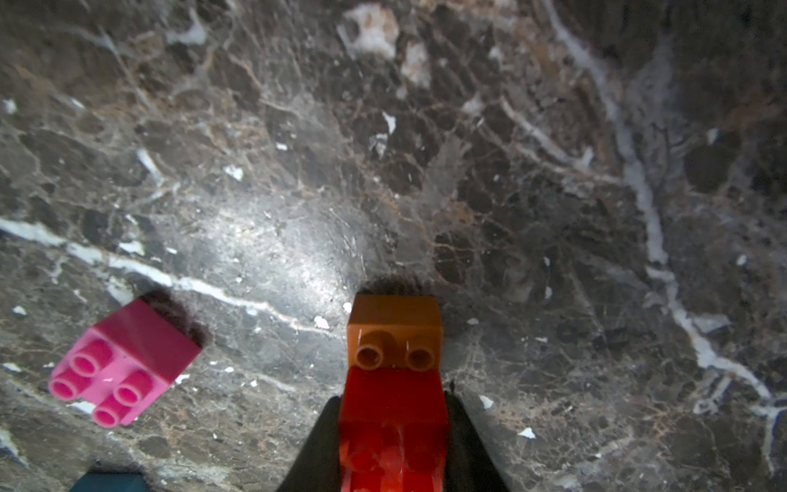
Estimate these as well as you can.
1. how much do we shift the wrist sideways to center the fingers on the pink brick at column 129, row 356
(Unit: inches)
3.7 inches left.
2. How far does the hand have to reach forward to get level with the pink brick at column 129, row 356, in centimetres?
0.9 centimetres.
